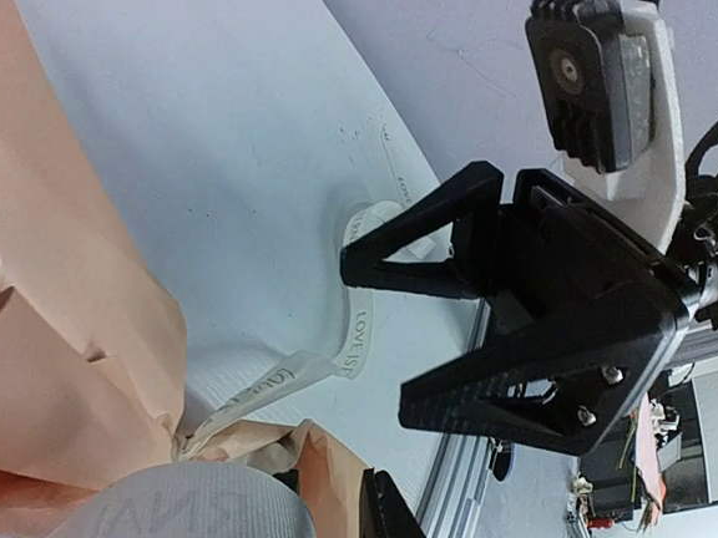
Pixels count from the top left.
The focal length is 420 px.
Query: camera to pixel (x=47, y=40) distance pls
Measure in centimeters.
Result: approx. 19.0 cm
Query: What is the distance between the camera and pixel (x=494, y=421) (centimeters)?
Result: approx. 12.1 cm
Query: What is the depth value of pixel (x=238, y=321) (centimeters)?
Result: approx. 26.2 cm
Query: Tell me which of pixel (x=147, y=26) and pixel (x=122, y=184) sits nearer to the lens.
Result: pixel (x=122, y=184)
